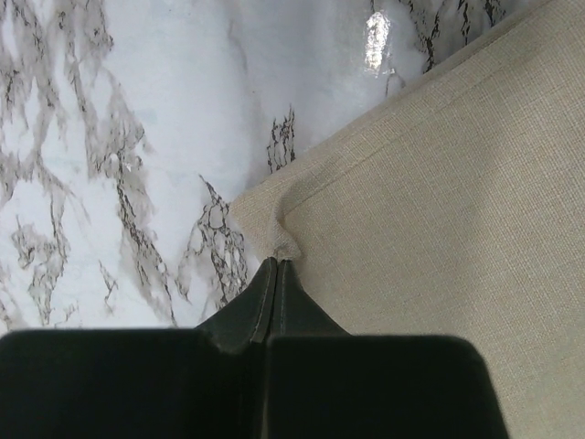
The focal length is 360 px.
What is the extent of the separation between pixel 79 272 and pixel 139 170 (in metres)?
0.083

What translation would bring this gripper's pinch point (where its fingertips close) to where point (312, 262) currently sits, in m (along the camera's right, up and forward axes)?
(0.015, 0.000, 0.022)

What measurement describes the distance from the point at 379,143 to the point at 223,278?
0.109 metres

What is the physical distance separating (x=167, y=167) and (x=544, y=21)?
6.89 inches

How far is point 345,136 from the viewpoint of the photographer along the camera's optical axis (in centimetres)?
15.6

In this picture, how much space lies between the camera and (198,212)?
0.191 m

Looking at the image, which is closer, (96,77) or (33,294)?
(96,77)

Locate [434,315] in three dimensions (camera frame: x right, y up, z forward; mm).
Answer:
(64, -42, 164)

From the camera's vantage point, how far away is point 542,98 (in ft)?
0.442

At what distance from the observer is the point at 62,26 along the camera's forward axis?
184 mm

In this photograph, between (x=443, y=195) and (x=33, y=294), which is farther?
(x=33, y=294)

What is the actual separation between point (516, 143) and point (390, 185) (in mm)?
51

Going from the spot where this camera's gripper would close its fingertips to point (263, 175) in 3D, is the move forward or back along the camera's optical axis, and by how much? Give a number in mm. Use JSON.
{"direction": "forward", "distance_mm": 28}

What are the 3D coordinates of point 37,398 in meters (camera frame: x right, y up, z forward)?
(-0.022, -0.015, 0.030)

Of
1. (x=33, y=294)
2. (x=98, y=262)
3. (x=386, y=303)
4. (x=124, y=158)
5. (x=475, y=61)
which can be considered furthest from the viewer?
(x=33, y=294)

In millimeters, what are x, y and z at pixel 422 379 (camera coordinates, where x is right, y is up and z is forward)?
(11, -13, 31)

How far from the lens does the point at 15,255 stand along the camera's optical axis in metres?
0.232

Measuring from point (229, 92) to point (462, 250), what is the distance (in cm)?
12.9

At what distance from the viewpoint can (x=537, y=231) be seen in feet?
0.481

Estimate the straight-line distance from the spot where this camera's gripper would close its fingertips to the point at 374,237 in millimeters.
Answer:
46

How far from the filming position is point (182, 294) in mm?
207

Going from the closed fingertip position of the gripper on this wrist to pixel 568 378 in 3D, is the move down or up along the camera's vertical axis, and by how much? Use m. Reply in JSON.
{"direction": "down", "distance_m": 0.050}

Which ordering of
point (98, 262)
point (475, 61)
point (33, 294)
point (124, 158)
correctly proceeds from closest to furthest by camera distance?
1. point (475, 61)
2. point (124, 158)
3. point (98, 262)
4. point (33, 294)

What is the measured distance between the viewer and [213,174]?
0.602 ft

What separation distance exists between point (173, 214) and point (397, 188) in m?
0.118

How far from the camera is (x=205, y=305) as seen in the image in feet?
0.673
